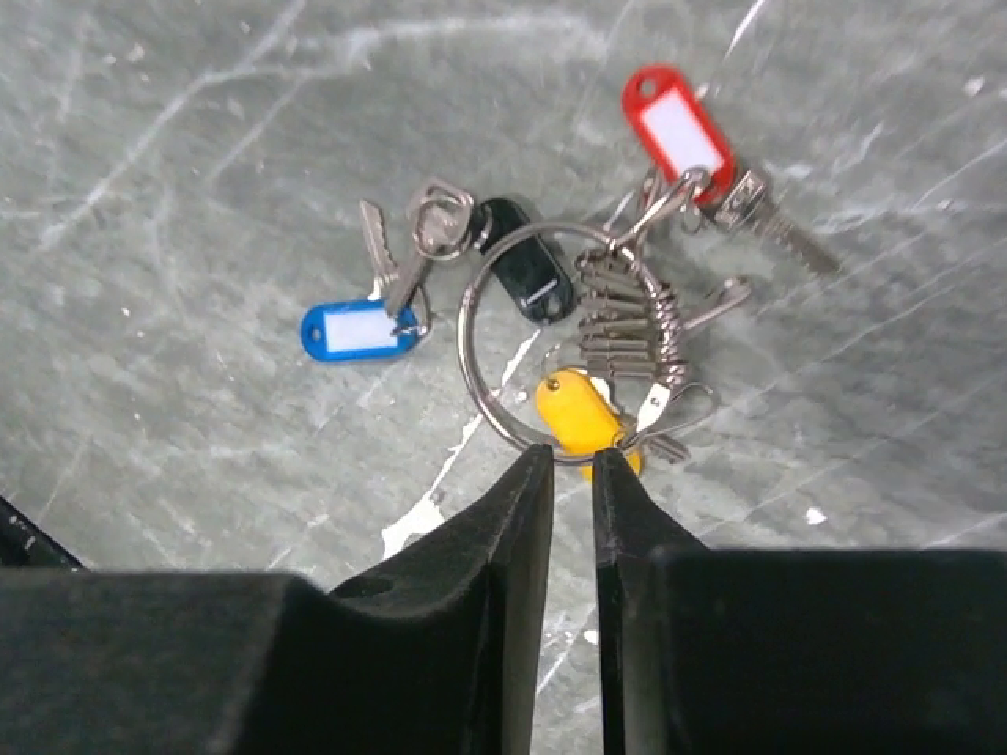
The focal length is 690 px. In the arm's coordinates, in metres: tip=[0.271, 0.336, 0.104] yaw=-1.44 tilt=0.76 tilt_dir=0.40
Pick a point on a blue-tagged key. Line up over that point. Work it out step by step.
Blue-tagged key: pixel (350, 329)
Spot straight below the gripper: (650, 392)
Error right in the image ≈ -0.112 m
Error up in the image ≈ 0.020 m
Image right, in the arm's axes = (cos(yaw), sin(yaw)) = (cos(-1.44), sin(-1.44)) = (0.130, -0.991)
Image up, in the arm's axes = (-sin(yaw), cos(yaw)) = (0.991, 0.130)
Move = error right × image right + error up × image up = -0.112 × (0.130, -0.991) + 0.020 × (0.991, 0.130) = (0.005, 0.114) m
Goal = tip + move = (0.271, 0.336) + (0.005, 0.114) = (0.276, 0.450) m
Length of the move = √(0.005² + 0.114²) = 0.114 m
Lined up before moving (within 0.02 m)? 0.114 ≥ 0.02, so no
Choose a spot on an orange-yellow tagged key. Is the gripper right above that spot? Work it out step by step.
Orange-yellow tagged key: pixel (576, 412)
Spot straight below the gripper: (650, 392)
Error right in the image ≈ -0.025 m
Error up in the image ≈ -0.009 m
Image right, in the arm's axes = (cos(yaw), sin(yaw)) = (cos(-1.44), sin(-1.44)) = (0.130, -0.991)
Image up, in the arm's axes = (-sin(yaw), cos(yaw)) = (0.991, 0.130)
Move = error right × image right + error up × image up = -0.025 × (0.130, -0.991) + (-0.009) × (0.991, 0.130) = (-0.012, 0.024) m
Goal = tip + move = (0.271, 0.336) + (-0.012, 0.024) = (0.259, 0.360) m
Length of the move = √((-0.012)² + 0.024²) = 0.027 m
Lined up (within 0.02 m)? 0.027 ≥ 0.02, so no
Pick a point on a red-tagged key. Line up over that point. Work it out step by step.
Red-tagged key: pixel (674, 126)
Spot straight below the gripper: (650, 392)
Error right in the image ≈ 0.008 m
Error up in the image ≈ 0.088 m
Image right, in the arm's axes = (cos(yaw), sin(yaw)) = (cos(-1.44), sin(-1.44)) = (0.130, -0.991)
Image up, in the arm's axes = (-sin(yaw), cos(yaw)) = (0.991, 0.130)
Move = error right × image right + error up × image up = 0.008 × (0.130, -0.991) + 0.088 × (0.991, 0.130) = (0.088, 0.004) m
Goal = tip + move = (0.271, 0.336) + (0.088, 0.004) = (0.359, 0.340) m
Length of the move = √(0.088² + 0.004²) = 0.088 m
Lined up before moving (within 0.02 m)? 0.088 ≥ 0.02, so no
